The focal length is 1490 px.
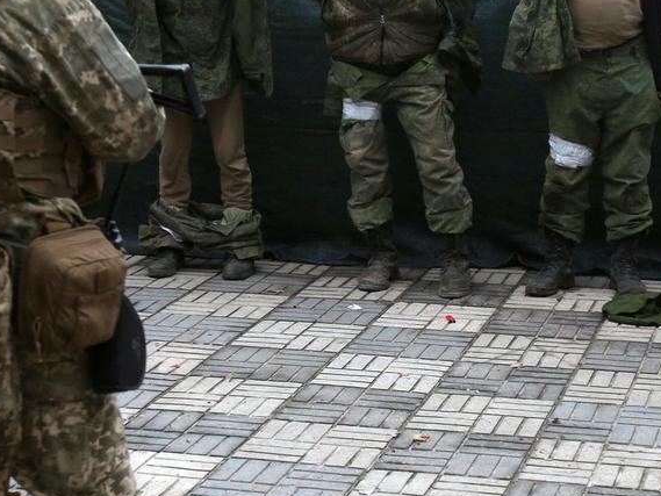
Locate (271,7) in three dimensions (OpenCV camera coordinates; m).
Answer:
(-0.31, -1.28, 7.88)

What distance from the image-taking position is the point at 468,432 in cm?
547

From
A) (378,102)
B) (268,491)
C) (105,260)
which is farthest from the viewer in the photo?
(378,102)

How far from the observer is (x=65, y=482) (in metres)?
3.30

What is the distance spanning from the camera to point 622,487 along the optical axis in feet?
16.1

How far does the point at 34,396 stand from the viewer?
330 centimetres

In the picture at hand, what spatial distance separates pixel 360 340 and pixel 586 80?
1651 millimetres

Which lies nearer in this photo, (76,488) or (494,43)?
(76,488)

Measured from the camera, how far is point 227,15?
24.8ft

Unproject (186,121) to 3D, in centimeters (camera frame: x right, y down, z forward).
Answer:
(-75, -66, 779)

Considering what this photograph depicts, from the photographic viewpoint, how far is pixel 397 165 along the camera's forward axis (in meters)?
7.86

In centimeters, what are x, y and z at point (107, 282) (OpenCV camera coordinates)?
(-47, 7, 321)

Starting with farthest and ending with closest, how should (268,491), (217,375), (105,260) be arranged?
(217,375)
(268,491)
(105,260)

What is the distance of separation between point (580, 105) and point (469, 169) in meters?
0.92

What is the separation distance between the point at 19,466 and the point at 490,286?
14.4 feet

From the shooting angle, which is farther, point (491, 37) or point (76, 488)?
point (491, 37)

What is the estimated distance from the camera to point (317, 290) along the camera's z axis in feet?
24.5

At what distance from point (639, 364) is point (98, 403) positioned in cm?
336

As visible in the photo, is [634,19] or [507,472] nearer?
[507,472]

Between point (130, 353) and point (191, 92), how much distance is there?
1.95 feet

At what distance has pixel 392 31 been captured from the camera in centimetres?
717

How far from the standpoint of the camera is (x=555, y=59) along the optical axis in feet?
22.6

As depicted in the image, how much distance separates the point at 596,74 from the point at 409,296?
142 cm
